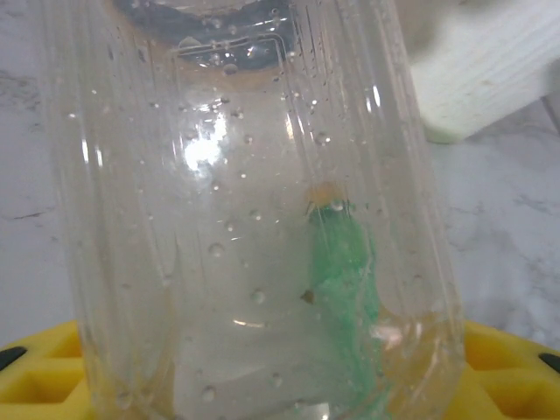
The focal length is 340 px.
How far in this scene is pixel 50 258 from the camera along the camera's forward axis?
0.17m

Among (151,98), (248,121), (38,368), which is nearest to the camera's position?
(38,368)

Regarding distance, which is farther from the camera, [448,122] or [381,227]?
[448,122]

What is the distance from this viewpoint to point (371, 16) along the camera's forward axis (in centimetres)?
29.4

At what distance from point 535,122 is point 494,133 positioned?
12.5 cm

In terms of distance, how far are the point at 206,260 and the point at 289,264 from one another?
5.2 centimetres

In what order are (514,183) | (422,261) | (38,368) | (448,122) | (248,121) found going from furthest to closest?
1. (514,183)
2. (448,122)
3. (422,261)
4. (248,121)
5. (38,368)

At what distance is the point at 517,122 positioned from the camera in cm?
47.1

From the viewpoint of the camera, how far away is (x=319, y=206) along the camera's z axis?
0.25 metres

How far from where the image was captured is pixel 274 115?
0.27m

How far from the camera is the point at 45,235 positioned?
6.96 inches

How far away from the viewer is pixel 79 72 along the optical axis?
216 mm

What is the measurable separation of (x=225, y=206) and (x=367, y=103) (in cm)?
17.4

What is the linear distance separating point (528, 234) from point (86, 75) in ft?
1.46

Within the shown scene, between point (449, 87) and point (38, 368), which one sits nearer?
point (38, 368)

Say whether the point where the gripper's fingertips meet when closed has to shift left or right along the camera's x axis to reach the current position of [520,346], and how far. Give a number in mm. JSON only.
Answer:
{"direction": "right", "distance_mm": 46}

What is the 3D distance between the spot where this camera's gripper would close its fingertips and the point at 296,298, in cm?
12.2

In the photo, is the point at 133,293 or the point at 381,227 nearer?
the point at 133,293

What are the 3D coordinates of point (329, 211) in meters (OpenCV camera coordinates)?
(0.037, 0.002, 0.250)

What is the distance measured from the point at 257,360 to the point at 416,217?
0.616 feet

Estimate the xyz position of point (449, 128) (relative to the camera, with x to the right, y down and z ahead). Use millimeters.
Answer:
(168, -79, 335)

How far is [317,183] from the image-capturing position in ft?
0.84

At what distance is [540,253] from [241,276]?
34.8 centimetres

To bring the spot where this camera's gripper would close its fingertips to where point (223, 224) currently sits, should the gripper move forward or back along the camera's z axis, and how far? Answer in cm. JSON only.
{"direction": "forward", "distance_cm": 12.2}

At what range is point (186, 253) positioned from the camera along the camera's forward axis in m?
0.20

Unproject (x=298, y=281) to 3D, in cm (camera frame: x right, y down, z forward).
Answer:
(1.3, 4.6, 21.9)

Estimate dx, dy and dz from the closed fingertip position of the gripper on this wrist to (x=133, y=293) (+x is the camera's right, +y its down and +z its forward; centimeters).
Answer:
(-7.8, 1.6, 8.6)
